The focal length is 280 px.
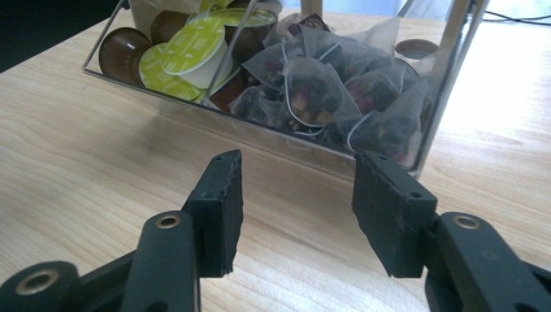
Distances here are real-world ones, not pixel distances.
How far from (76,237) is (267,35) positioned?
21.3cm

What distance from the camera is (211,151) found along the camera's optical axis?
260 mm

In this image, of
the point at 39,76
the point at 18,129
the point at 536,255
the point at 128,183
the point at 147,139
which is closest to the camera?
the point at 536,255

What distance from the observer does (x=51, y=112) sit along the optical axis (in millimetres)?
336

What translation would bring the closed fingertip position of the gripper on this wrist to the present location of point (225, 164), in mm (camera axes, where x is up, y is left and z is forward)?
(4, 25, -21)

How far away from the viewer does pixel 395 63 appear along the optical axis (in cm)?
18.4

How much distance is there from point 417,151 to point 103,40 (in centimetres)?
25.1

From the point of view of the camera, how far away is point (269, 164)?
0.240 meters

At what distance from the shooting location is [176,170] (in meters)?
0.248

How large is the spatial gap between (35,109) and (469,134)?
1.550 ft

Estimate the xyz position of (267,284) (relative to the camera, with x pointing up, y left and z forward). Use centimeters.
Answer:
(-8.0, 0.5, 17.5)

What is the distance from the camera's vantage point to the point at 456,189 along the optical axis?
0.204 meters

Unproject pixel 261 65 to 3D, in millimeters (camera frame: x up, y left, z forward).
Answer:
(65, 10, 205)

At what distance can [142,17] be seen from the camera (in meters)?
0.255

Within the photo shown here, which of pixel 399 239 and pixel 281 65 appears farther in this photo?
pixel 281 65

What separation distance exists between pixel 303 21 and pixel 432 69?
10.8 centimetres

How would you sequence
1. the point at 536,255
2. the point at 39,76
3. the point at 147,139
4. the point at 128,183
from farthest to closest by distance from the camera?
the point at 39,76 → the point at 147,139 → the point at 128,183 → the point at 536,255

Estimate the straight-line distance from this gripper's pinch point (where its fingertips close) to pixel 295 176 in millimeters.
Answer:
118

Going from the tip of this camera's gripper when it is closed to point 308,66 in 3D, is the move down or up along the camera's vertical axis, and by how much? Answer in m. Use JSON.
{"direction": "up", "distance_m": 0.060}

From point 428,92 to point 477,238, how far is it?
11.2cm

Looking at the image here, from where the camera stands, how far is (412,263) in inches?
2.80

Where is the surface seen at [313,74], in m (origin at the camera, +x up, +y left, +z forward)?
(0.048, -0.023, 0.168)

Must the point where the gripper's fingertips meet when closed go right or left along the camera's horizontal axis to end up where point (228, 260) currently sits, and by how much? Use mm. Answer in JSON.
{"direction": "left", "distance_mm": 22}

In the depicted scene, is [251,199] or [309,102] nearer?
[309,102]

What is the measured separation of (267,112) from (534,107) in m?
0.243

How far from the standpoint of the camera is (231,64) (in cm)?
20.3

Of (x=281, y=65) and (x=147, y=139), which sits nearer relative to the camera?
(x=281, y=65)
